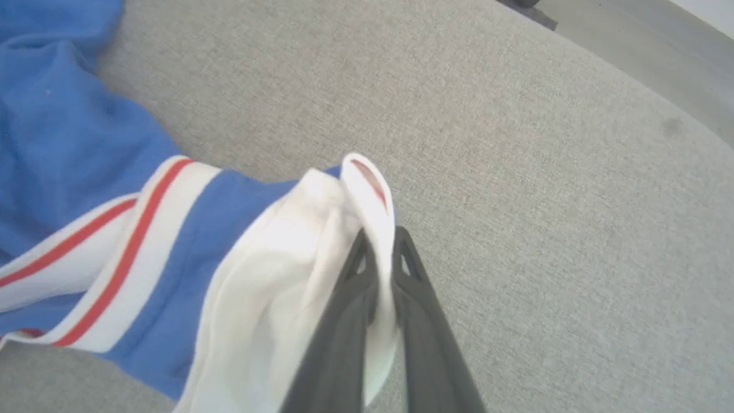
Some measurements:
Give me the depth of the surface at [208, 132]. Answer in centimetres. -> The depth is 17.2 cm.
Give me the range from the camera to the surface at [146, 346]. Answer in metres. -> The camera is 0.128 m from the surface at [146, 346].
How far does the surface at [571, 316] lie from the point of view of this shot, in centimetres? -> The depth is 16.8 cm.
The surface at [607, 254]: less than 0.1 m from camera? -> no
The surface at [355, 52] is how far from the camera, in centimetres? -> It's 19.8 cm away.
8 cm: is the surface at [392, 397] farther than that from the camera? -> yes
